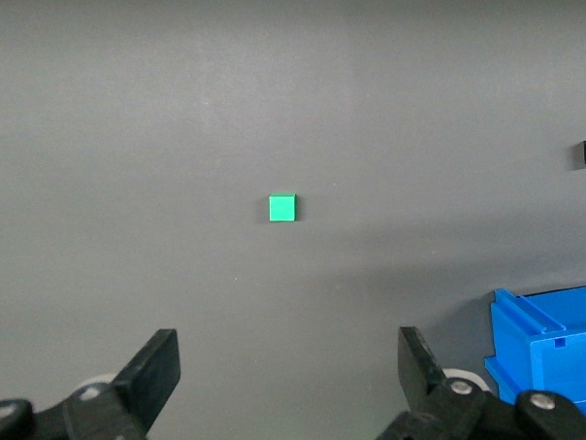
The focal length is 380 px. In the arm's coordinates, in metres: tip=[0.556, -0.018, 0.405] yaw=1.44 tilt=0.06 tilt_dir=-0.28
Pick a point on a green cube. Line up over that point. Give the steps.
Green cube: pixel (282, 209)
Where the gripper would land: (309, 213)
Offset right in the image ≈ -0.036 m
Offset up in the image ≈ 0.010 m
Image right, in the arm's axes = (cos(yaw), sin(yaw)) = (cos(1.44), sin(1.44)) = (0.130, 0.991)
Image up, in the arm's axes = (-sin(yaw), cos(yaw)) = (-0.991, 0.130)
Move = offset right * image right + offset up * image up = -0.036 * (0.130, 0.991) + 0.010 * (-0.991, 0.130) = (-0.015, -0.034) m
Goal = tip + move = (0.556, -0.018) + (-0.015, -0.034) = (0.541, -0.052) m
Length of the move = sqrt((-0.015)^2 + (-0.034)^2) = 0.037 m
Lined up already (within 0.02 m)? 0.037 >= 0.02, so no
